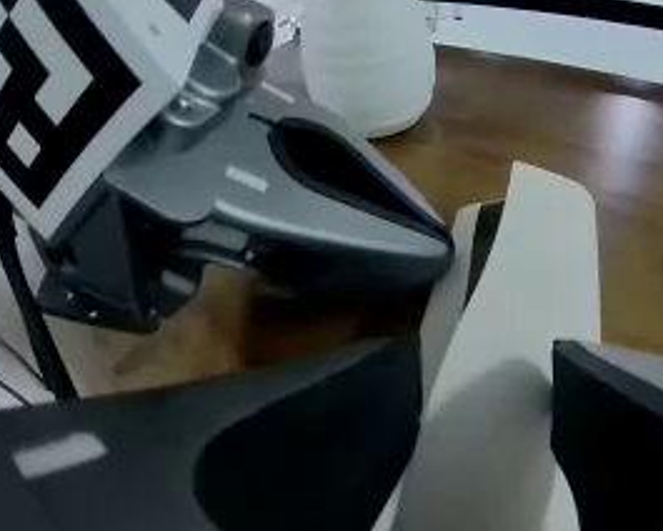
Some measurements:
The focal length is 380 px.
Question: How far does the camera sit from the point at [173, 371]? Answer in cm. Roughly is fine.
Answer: It's 21 centimetres away.

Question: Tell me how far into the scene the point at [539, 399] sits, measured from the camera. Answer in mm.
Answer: Somewhere near 102 millimetres.

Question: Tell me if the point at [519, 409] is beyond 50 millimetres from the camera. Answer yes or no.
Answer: Yes.

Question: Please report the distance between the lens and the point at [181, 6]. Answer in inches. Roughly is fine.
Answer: Its depth is about 4 inches.

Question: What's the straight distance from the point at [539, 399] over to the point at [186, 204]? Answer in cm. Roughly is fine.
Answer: Around 12 centimetres.

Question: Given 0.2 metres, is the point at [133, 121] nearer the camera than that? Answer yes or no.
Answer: Yes.

